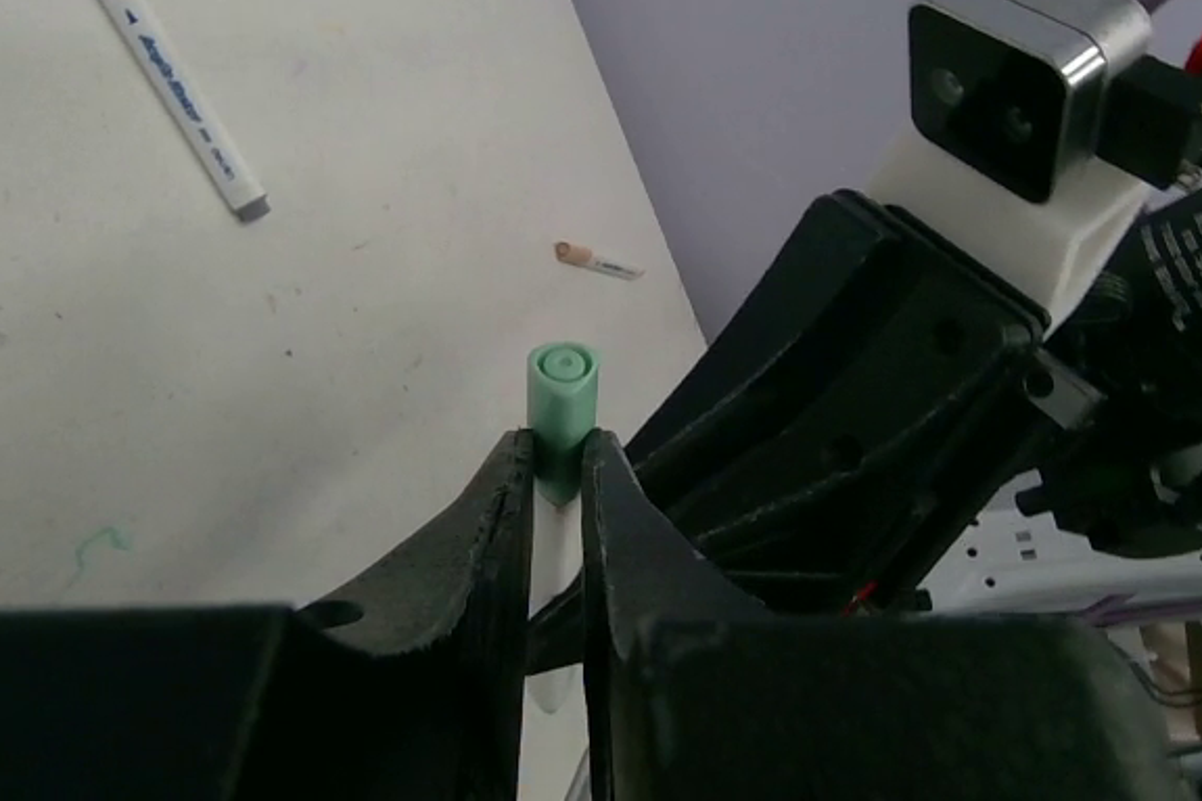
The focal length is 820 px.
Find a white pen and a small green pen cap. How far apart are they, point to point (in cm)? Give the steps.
White pen: pixel (130, 15), depth: about 27.8 cm
Small green pen cap: pixel (563, 371), depth: about 13.6 cm
Difference across the image: about 19.3 cm
Depth difference = 27.8 - 13.6 = 14.2 cm
Total distance = sqrt(difference across the image^2 + depth difference^2) = sqrt(19.3^2 + 14.2^2) = 24.0 cm
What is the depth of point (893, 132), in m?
0.70
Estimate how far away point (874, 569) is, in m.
0.19
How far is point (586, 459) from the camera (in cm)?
13.3
